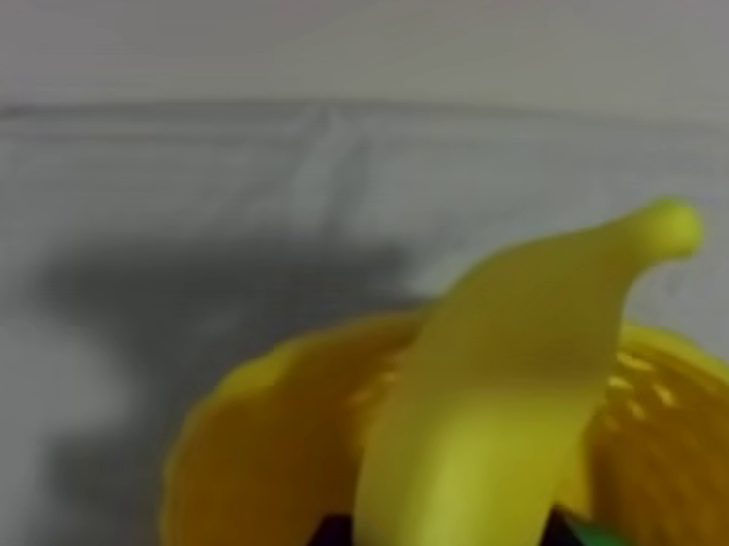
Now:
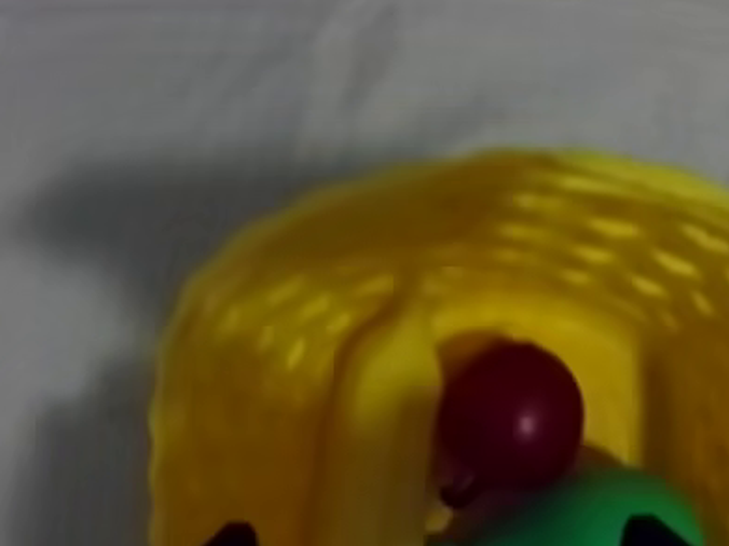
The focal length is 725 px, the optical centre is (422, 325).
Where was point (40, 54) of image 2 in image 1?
[47, 176]
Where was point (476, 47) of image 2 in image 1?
[441, 175]
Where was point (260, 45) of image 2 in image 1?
[247, 175]
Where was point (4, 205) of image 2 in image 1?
[18, 317]
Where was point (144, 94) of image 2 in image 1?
[144, 219]
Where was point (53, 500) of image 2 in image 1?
out of view
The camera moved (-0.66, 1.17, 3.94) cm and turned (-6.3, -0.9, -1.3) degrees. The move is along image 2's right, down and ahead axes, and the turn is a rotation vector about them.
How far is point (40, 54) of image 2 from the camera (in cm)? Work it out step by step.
Same point in image 1: (47, 176)
Lens distortion: too large to triangulate
Depth by eye ≈ 32.3 cm
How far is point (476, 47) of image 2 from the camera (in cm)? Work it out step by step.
Same point in image 1: (441, 175)
Lens distortion: too large to triangulate
Depth by eye ≈ 30.9 cm
